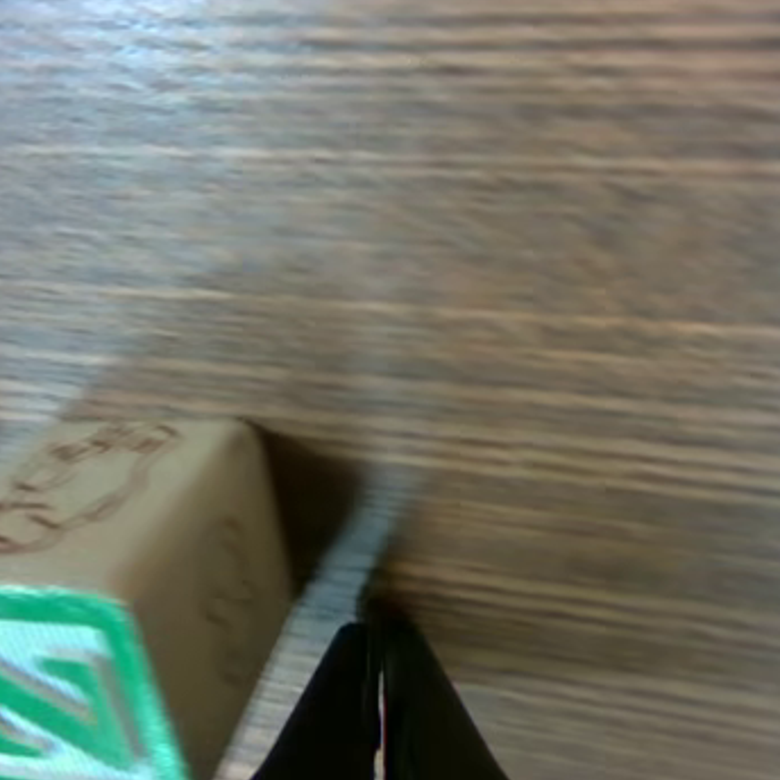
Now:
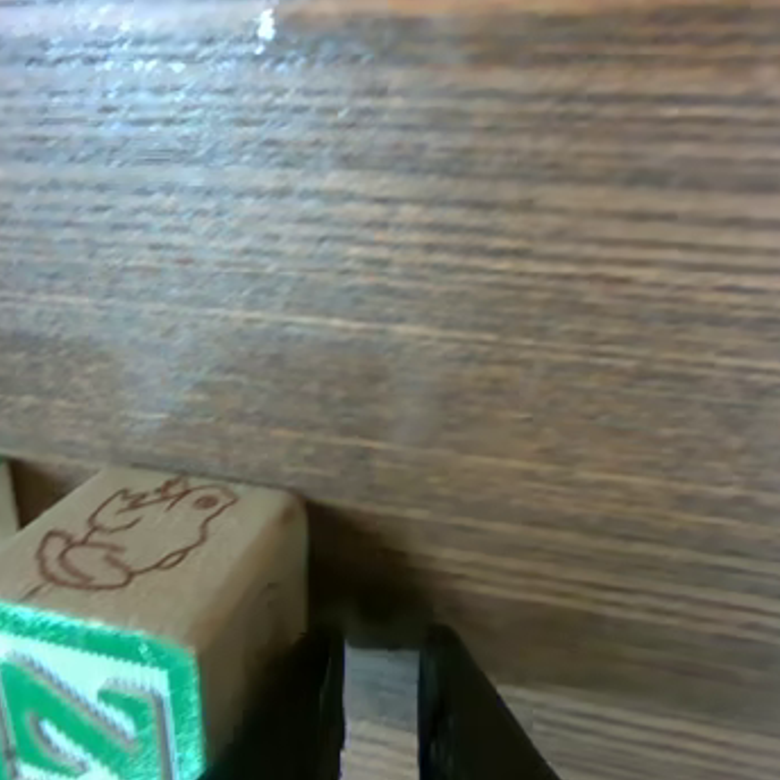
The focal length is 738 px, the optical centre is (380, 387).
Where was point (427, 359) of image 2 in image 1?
[268, 194]
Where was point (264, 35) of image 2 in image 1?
out of view
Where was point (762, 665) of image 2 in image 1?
[654, 523]
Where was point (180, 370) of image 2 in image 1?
[2, 227]
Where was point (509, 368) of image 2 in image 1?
[358, 198]
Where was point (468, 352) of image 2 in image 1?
[311, 182]
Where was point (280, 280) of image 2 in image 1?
[95, 108]
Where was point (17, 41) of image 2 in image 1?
out of view
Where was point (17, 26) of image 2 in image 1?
out of view
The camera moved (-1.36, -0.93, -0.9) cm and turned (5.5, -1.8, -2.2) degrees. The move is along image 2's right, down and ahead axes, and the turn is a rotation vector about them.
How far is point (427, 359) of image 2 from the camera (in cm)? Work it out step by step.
Match in image 1: (268, 194)
Lens distortion: small
Corrected for the turn = (268, 194) rotated by (-5.5, 1.8, 2.2) degrees = (300, 265)
Shift in x = 300 - 427 = -127 px
Pixels from centre = 300 - 380 = -80 px
Depth = (focal length · move right - pixels from centre · move ahead) / shift = (738 · (-1.36) - (-80) · (-0.9)) / (-127) = (-1003.68 - 72) / (-127) = -1075.68 / (-127) = 8.5 cm
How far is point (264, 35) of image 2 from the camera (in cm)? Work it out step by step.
Match in image 1: out of view, so can't triangulate
Depth by eye ≈ 7.6 cm
